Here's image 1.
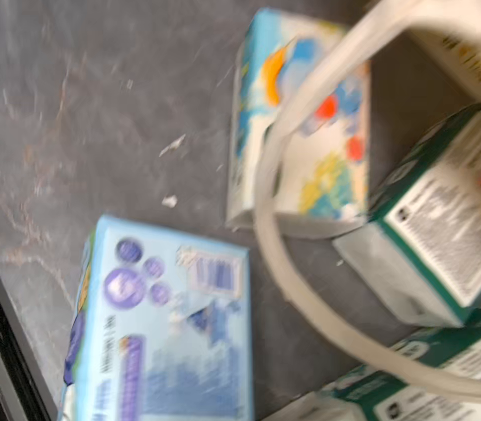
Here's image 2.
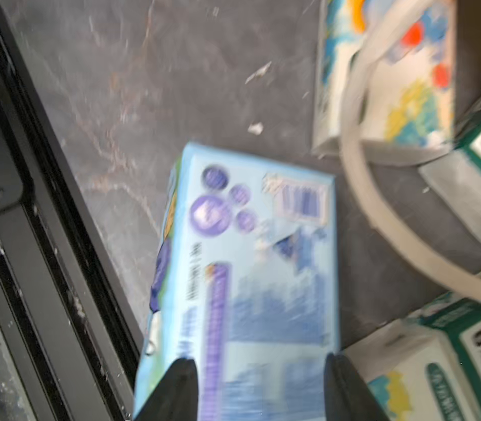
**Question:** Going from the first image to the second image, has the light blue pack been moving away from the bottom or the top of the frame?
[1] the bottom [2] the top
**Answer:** [1] the bottom

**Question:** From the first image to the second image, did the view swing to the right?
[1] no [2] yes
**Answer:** [1] no

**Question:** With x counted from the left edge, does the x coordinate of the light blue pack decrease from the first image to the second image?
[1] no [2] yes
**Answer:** [1] no

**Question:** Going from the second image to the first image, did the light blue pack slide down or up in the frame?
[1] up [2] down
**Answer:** [2] down

